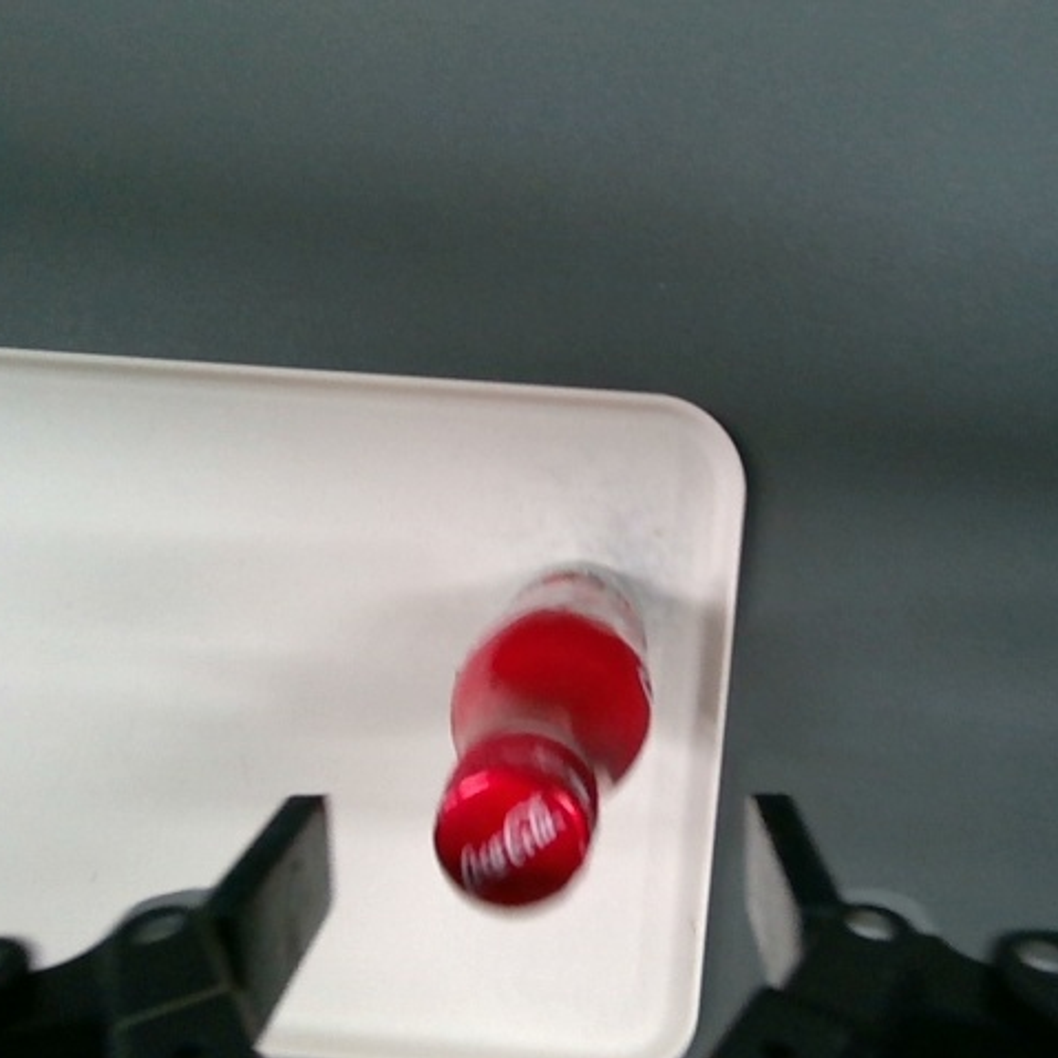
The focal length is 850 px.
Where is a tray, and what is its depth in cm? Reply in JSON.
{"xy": [177, 595], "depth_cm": 32.6}
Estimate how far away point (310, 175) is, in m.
0.31
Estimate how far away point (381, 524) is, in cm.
32.2
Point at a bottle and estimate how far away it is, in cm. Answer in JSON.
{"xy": [551, 705], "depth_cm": 18.3}
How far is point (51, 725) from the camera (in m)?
0.33
